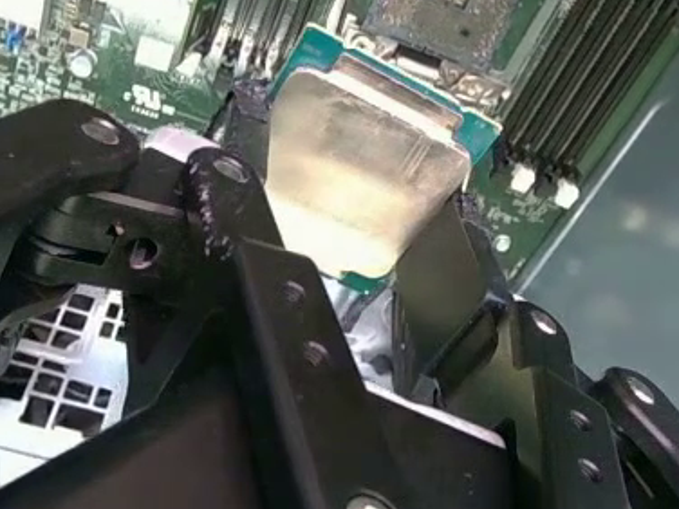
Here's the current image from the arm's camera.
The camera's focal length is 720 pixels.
is the spot at pixel (121,29) nearer to camera compared to the cpu near (358,174)

No.

What's farther from the viewpoint: the spot at pixel (111,446) or the spot at pixel (74,80)?

The spot at pixel (74,80).

The spot at pixel (179,453) — depth?

6.7 cm.

Camera distance of the spot at pixel (111,486)?

6.1 cm.

Taking depth into account, what's the distance between the cpu near (358,174) and the spot at pixel (206,455)?

8.6 cm.

How much is the distance from the spot at pixel (121,29) to the spot at pixel (250,471)?

23.0 cm.

What is the distance between the camera and the spot at pixel (206,455)?

6.9 cm.

How far off is the spot at pixel (250,471) from whoever took this picture?

7.0 cm.

